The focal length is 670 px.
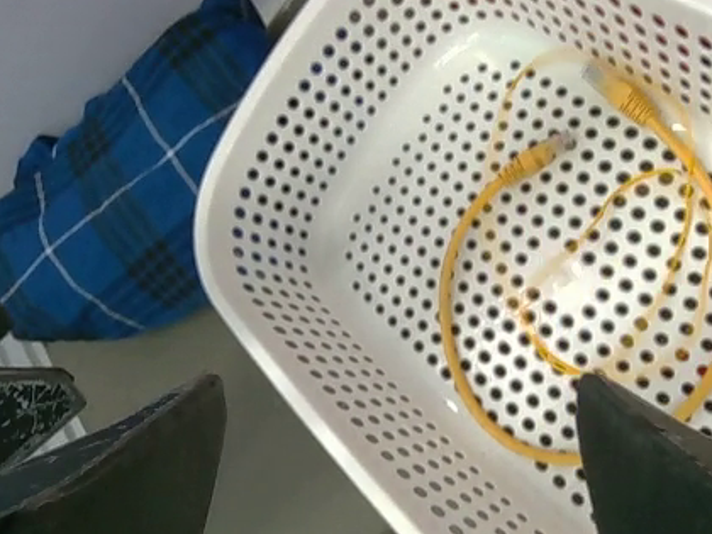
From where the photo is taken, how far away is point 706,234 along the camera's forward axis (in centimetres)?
30.0

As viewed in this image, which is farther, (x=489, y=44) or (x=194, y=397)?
(x=489, y=44)

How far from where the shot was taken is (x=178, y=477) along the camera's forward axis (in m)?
0.119

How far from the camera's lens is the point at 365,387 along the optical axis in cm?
35.0

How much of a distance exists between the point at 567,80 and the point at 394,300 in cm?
15.7

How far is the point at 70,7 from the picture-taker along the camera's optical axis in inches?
19.59

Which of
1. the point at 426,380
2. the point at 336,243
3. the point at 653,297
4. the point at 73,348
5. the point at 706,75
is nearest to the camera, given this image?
the point at 706,75

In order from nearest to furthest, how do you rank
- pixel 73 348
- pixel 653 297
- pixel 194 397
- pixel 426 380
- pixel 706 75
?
pixel 194 397 < pixel 706 75 < pixel 653 297 < pixel 426 380 < pixel 73 348

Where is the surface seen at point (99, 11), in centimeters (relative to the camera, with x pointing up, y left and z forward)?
(18.6, 18.6, 51.0)

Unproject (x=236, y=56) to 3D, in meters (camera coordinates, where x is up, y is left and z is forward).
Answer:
(0.135, 0.076, 0.442)

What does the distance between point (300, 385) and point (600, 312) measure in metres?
0.152

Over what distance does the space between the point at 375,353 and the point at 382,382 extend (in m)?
0.026

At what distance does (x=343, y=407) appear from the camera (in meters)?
0.327

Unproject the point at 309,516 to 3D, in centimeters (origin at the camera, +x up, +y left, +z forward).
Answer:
(-15.3, 2.8, 40.4)

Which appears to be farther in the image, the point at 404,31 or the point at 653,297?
the point at 404,31

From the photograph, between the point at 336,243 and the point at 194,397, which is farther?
the point at 336,243

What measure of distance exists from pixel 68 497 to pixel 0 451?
0.106 meters

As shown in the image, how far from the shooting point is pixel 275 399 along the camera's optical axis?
437 millimetres

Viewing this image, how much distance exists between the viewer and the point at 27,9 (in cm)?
48.4

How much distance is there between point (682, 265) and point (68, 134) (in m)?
0.439

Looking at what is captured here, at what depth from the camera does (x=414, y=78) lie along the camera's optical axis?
411 millimetres

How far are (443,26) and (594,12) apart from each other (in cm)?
11.0

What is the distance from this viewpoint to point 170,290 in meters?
0.445
